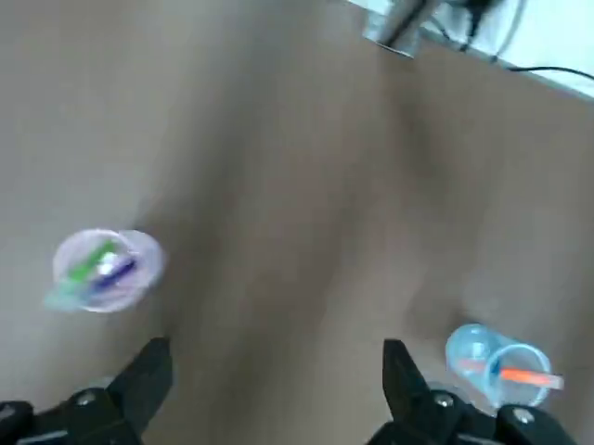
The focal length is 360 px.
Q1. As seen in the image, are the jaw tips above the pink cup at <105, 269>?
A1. No.

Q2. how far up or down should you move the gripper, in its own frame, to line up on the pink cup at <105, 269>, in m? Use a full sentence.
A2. In gripper coordinates, the vertical correction needed to align with the pink cup at <105, 269> is 0.032 meters down.

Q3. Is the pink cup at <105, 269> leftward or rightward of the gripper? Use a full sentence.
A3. Measured against the claw, the pink cup at <105, 269> lies left.

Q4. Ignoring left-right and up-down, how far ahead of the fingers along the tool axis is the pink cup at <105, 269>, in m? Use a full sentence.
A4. In the pointing direction, the distance still to close between the jaws and the pink cup at <105, 269> is 0.260 meters.

